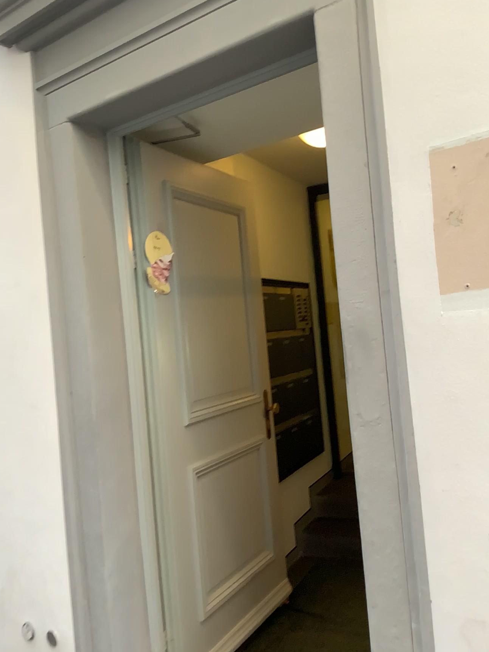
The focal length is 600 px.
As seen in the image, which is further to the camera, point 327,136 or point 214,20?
point 214,20

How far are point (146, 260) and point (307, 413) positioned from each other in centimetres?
218

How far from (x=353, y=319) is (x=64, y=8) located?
1.55m

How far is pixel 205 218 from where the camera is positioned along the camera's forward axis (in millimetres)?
2939

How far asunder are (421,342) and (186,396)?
1398mm

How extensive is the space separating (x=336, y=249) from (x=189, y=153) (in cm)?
143

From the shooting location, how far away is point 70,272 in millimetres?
2285

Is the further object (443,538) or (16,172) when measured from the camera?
(16,172)

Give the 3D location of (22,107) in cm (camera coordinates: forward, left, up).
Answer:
(241, 89, 87)

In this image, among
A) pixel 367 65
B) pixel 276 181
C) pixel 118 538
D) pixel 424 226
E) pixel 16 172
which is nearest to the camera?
pixel 424 226

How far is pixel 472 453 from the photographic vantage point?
1.39m

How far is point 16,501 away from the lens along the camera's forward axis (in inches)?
98.7

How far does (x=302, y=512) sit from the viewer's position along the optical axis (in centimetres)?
416

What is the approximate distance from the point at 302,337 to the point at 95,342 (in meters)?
2.25

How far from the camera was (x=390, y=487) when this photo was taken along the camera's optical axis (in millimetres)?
1544

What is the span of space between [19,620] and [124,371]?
1.15m

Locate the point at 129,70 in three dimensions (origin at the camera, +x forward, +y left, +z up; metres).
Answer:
(2.06, 0.39, 0.87)

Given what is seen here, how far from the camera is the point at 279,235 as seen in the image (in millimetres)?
4306

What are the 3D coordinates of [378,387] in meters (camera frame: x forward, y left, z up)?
(1.54, -0.34, -0.16)

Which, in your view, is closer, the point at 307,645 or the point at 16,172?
the point at 16,172

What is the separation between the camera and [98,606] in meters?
2.27

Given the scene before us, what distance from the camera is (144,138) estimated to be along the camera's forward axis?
2551mm

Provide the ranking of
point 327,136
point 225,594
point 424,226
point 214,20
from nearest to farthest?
1. point 424,226
2. point 327,136
3. point 214,20
4. point 225,594
